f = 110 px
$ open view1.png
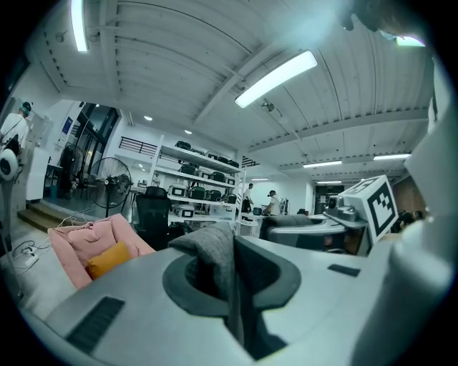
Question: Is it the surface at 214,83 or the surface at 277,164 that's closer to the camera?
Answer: The surface at 214,83 is the nearer one.

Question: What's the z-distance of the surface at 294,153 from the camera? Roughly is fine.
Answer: The camera is 11 ft from the surface at 294,153.

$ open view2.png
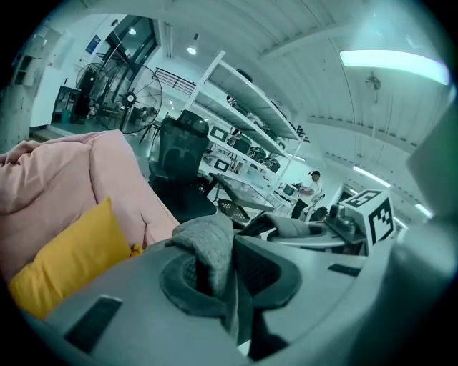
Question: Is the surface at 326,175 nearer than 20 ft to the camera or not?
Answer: Yes.

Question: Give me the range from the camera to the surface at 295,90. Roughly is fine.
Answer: Close to 6 ft.

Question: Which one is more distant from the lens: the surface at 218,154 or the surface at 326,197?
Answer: Farther: the surface at 326,197

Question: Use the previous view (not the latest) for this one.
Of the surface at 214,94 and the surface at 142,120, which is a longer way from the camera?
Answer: The surface at 142,120 sits farther back.

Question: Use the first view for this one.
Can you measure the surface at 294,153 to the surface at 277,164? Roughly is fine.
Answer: roughly 4 ft

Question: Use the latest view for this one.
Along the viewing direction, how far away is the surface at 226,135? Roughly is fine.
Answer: Looks like 5 ft.

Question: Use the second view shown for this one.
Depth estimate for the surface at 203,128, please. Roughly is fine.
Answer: About 3 ft from the camera.

